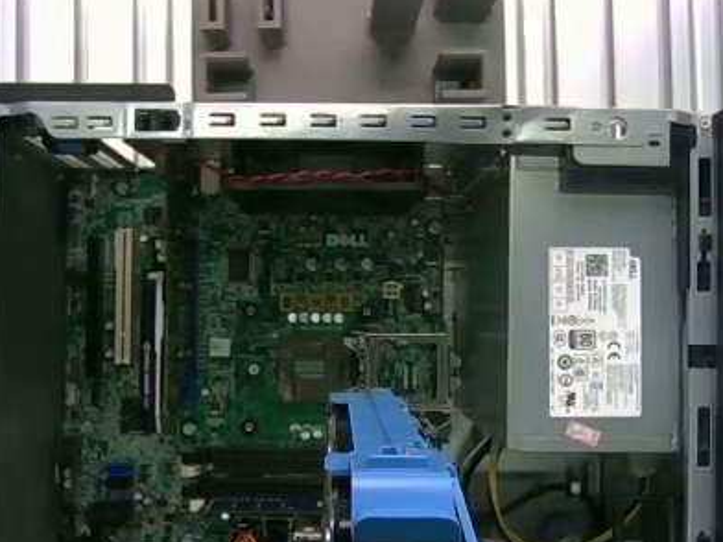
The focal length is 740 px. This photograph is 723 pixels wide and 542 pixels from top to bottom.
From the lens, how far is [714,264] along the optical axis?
0.330 meters

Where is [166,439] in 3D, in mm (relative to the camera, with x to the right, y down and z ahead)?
(-125, 108, 462)

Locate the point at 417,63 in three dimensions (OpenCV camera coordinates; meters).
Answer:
(0.037, -0.139, 0.496)

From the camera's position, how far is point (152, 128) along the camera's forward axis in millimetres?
317

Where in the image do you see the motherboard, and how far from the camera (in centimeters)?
[294,343], 46.8 centimeters

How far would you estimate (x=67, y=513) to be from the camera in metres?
0.451

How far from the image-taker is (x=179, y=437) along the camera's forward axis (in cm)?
46.3

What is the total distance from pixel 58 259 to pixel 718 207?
36.9cm

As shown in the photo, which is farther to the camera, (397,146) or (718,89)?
(718,89)

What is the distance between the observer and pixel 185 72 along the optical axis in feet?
1.628

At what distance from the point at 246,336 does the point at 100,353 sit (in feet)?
0.305

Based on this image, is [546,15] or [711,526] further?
[546,15]

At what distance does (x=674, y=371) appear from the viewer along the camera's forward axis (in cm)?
33.5

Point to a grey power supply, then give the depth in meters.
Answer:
(596,323), 0.336 meters

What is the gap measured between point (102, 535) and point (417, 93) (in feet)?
1.115

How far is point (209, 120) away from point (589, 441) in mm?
222

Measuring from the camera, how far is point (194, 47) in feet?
1.622

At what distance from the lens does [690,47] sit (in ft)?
1.680

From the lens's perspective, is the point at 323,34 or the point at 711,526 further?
the point at 323,34
